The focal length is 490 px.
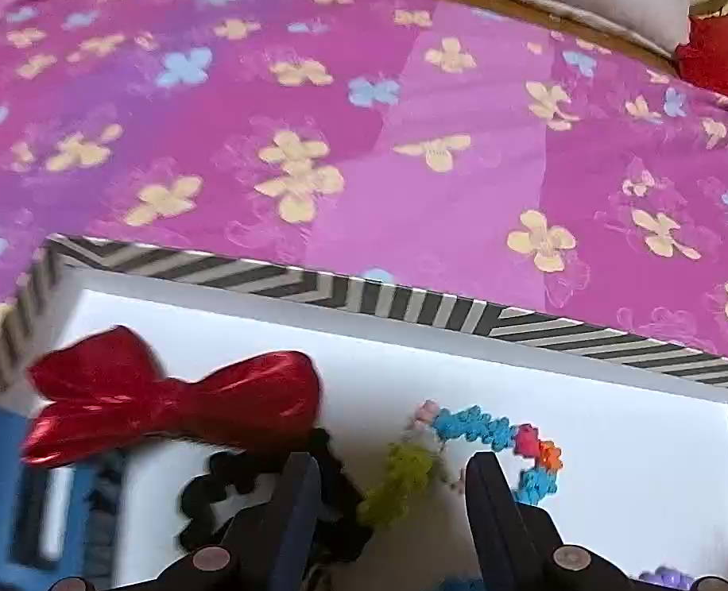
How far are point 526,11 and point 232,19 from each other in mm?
401

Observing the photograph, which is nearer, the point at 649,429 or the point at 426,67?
the point at 649,429

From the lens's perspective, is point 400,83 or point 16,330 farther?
point 400,83

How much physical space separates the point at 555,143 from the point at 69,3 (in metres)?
0.53

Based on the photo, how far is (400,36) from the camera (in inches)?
14.40

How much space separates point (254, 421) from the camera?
14.9 cm

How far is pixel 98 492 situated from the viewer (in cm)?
13.2

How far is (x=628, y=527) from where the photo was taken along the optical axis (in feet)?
0.52

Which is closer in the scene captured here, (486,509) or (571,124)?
(486,509)

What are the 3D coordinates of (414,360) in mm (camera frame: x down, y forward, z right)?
(25, 191, 20)

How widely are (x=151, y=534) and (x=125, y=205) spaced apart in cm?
16.4

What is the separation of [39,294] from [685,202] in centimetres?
38.0

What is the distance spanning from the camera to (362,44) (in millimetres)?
351

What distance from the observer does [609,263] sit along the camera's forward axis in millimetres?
243

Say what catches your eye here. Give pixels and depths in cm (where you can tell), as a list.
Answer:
- red bow [172, 399]: 14.2 cm
- black scrunchie [220, 491]: 14.7 cm
- pink flowered bedspread [395, 125]: 28.6 cm
- multicoloured flower bracelet [474, 451]
- blue clip [21, 507]: 12.1 cm

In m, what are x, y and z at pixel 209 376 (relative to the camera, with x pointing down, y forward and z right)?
(0.026, 0.155, -0.051)

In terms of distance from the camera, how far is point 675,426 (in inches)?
7.28

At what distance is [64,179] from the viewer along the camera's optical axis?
9.52 inches
